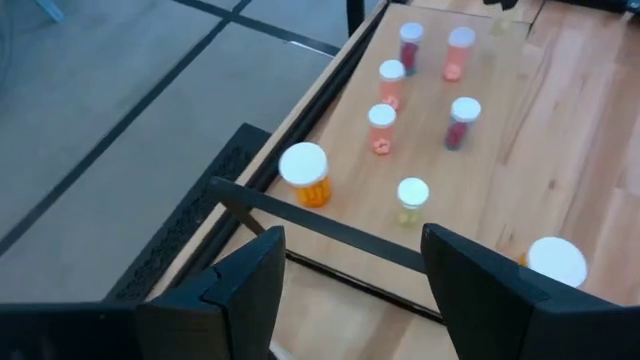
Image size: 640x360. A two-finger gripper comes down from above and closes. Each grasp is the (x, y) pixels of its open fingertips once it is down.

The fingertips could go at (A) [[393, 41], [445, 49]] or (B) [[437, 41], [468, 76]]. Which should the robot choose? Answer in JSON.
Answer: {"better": "B", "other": "finger_hits_object"}

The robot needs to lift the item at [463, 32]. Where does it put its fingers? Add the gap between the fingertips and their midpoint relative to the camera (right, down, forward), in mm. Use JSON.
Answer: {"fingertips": [[444, 44], [467, 70]], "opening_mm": 50, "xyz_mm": [158, -151, 385]}

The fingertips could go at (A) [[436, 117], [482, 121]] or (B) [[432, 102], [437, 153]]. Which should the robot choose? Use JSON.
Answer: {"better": "A", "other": "slips"}

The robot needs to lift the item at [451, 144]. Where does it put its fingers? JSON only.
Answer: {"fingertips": [[437, 119], [483, 133]]}

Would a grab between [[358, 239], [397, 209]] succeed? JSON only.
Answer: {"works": false, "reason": "finger_hits_object"}

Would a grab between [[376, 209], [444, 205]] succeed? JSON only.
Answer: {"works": true}

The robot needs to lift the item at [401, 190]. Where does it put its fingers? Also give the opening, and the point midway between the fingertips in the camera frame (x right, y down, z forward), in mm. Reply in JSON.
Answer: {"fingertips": [[385, 199], [435, 212]], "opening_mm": 48, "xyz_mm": [82, 22, 308]}

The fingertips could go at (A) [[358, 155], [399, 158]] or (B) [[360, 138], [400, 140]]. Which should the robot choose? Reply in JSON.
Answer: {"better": "B", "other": "misses"}

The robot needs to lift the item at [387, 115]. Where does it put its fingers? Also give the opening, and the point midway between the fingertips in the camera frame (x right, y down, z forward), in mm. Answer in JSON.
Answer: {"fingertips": [[359, 132], [403, 132]], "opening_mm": 46, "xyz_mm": [62, -55, 350]}

